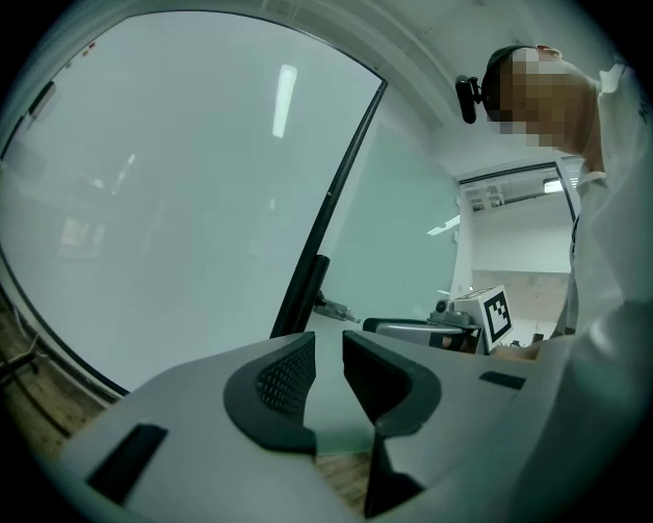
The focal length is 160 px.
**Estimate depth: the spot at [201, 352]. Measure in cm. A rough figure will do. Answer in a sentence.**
It's 58 centimeters away.

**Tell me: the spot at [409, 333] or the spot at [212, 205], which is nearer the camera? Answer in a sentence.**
The spot at [409, 333] is closer.

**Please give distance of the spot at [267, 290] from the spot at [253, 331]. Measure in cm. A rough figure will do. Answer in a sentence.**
It's about 22 centimeters.

